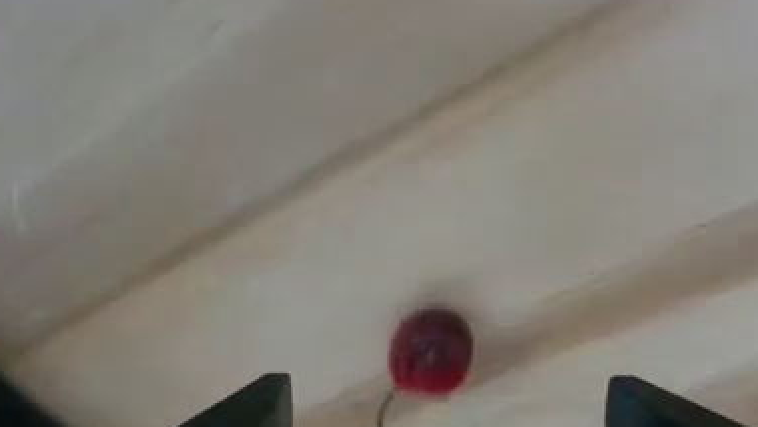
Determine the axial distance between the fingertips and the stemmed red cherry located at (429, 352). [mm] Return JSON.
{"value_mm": 40}
